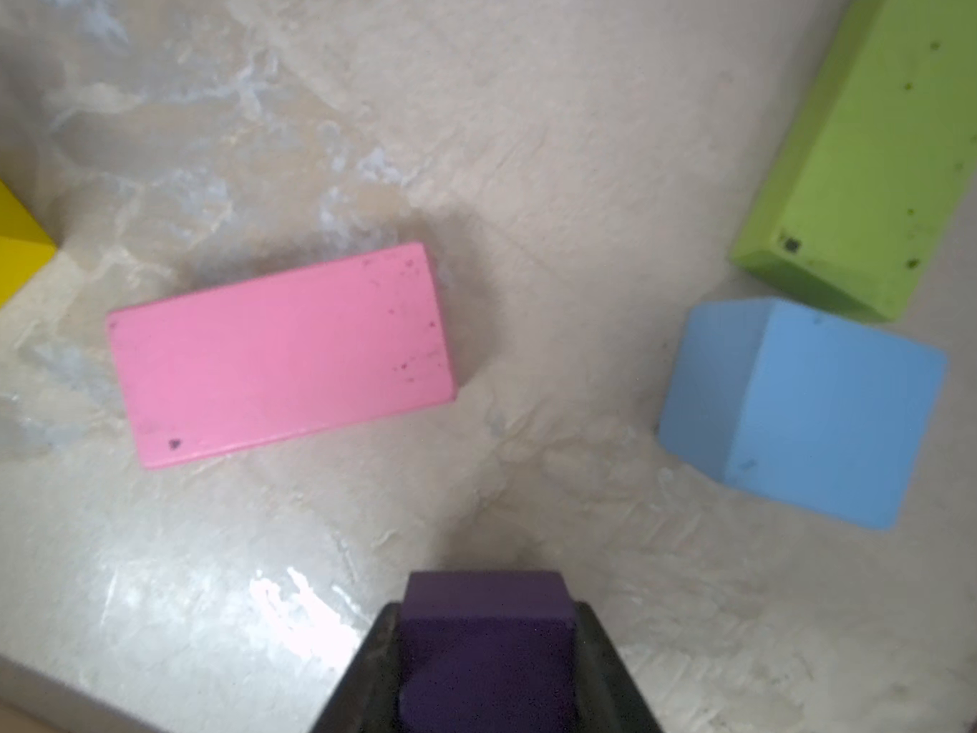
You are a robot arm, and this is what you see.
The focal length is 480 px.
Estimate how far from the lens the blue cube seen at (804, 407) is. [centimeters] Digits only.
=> 7.9
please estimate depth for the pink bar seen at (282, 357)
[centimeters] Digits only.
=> 9.1
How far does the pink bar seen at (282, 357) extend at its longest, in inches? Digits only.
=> 2.4
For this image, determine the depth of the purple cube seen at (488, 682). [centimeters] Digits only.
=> 8.6
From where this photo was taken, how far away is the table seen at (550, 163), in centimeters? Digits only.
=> 10.5
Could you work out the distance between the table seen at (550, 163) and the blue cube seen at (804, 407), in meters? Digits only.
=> 0.066
